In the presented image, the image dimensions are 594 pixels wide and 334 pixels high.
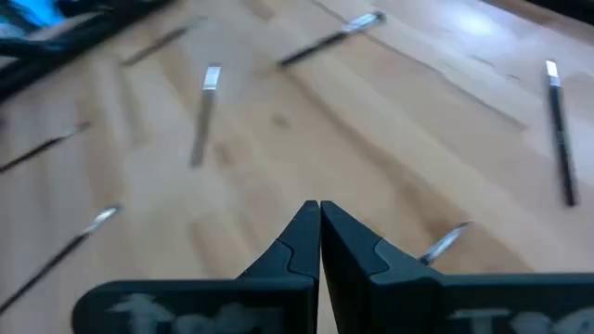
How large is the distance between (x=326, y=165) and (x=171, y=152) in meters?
0.172

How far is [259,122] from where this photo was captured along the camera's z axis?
315 mm

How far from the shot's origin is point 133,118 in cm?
37.5

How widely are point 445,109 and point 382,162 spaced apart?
0.077 metres

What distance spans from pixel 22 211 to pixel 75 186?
6.7cm

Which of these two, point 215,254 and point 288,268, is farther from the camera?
point 215,254

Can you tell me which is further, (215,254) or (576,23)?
(576,23)

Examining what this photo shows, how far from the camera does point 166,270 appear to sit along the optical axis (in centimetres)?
25.5

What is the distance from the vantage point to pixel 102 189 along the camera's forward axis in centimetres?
32.4

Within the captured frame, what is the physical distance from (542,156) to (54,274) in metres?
0.430

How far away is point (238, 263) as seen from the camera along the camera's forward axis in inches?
9.49

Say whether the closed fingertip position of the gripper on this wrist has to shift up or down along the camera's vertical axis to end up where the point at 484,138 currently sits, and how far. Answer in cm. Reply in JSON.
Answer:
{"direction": "up", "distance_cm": 4.0}

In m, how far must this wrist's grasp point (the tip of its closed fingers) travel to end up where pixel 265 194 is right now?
0.163

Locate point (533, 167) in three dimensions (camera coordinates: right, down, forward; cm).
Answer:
(17.7, 0.2, 22.2)

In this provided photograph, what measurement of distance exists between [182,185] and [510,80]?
0.318 m

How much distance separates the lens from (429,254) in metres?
0.209

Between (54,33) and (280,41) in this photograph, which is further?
(54,33)

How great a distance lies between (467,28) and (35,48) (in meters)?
0.603

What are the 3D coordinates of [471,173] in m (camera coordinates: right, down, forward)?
(0.135, 0.007, 0.231)

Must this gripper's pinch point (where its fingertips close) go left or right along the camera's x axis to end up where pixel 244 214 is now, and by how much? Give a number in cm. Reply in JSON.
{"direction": "left", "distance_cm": 5.4}

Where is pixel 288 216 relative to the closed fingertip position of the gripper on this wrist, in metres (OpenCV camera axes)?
(-0.016, 0.025, 0.142)

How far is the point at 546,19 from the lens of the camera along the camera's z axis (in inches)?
11.35

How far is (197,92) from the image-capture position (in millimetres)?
368

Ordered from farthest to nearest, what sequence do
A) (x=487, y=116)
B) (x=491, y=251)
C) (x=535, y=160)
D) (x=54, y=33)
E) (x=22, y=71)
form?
(x=54, y=33) > (x=22, y=71) > (x=487, y=116) > (x=535, y=160) > (x=491, y=251)

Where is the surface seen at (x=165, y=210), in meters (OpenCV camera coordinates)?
(-0.123, 0.043, 0.288)

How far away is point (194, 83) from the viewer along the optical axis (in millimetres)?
379

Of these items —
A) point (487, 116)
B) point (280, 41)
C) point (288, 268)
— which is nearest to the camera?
point (288, 268)
